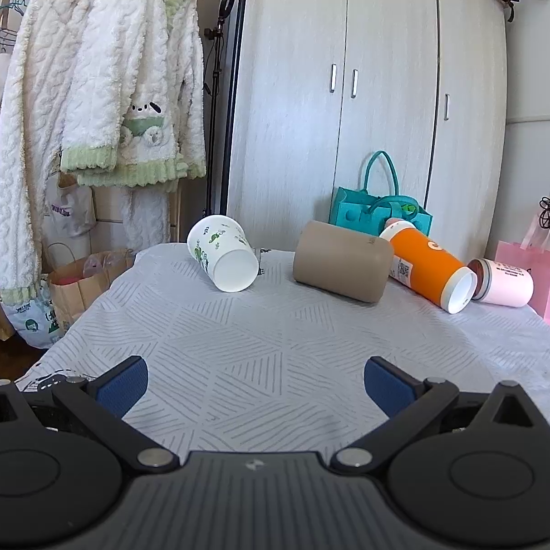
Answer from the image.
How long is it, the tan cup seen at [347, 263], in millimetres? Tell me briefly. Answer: Around 107 millimeters long.
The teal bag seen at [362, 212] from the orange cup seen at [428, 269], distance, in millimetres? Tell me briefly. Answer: 543 millimeters
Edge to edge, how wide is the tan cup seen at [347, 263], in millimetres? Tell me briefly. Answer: 74 millimeters
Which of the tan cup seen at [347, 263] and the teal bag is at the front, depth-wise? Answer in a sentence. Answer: The tan cup is closer to the camera.
